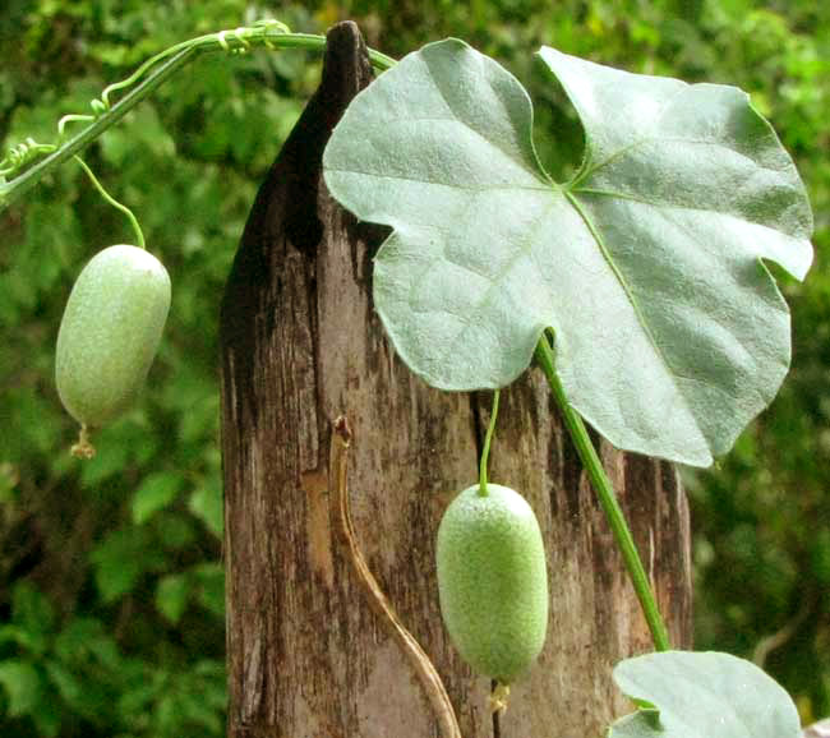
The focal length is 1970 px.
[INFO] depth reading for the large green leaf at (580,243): 28.1 cm
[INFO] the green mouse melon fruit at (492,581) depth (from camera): 27.4 cm
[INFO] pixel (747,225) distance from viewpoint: 28.9 cm
